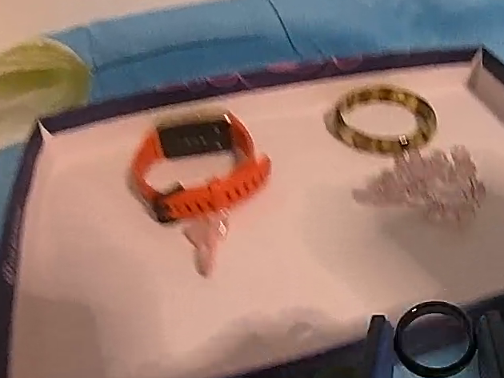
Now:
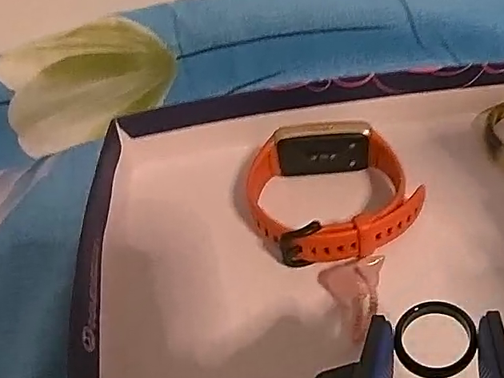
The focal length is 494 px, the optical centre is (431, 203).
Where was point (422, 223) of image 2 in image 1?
[269, 185]
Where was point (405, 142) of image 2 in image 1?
[262, 126]
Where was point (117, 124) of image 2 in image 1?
[40, 123]
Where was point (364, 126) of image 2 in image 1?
[225, 114]
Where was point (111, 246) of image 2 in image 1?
[31, 218]
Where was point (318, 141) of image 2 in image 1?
[191, 128]
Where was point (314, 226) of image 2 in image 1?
[178, 188]
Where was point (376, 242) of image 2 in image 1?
[227, 199]
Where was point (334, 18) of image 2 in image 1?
[219, 31]
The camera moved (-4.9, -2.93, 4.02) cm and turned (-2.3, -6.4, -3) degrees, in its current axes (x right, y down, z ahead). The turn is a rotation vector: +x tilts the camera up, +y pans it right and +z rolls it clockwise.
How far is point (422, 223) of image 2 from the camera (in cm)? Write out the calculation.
Same point in image 1: (269, 185)
Lens distortion: too large to triangulate
Depth: about 20.6 cm
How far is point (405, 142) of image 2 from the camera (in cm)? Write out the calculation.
Same point in image 1: (262, 126)
Lens distortion: too large to triangulate
Depth: about 24.0 cm
